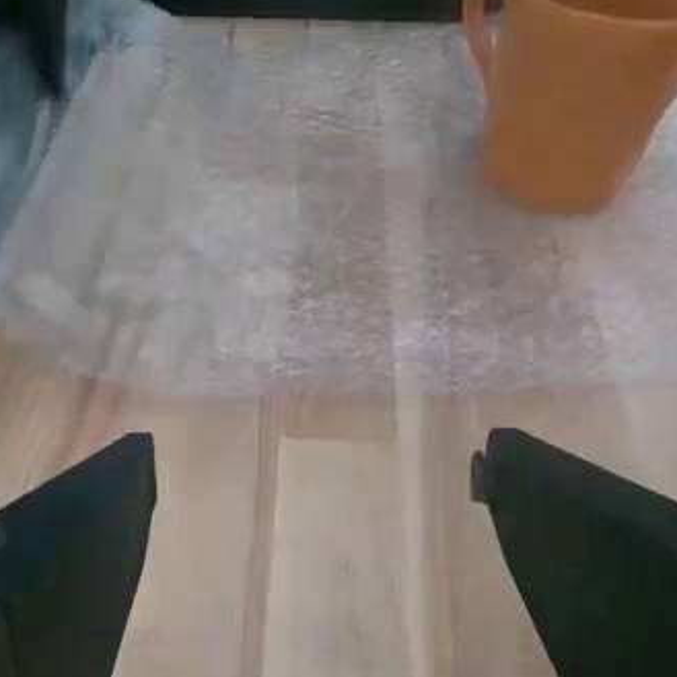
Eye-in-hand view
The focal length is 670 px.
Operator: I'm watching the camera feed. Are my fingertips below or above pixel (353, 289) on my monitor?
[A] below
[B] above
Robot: A
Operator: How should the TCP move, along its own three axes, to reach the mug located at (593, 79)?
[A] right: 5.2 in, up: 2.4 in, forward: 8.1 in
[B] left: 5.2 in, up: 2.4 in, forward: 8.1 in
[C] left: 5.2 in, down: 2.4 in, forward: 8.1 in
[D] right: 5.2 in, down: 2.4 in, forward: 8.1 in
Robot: A
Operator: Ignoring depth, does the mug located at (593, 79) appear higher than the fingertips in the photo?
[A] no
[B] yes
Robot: B
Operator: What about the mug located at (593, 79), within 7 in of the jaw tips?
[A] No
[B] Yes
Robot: A
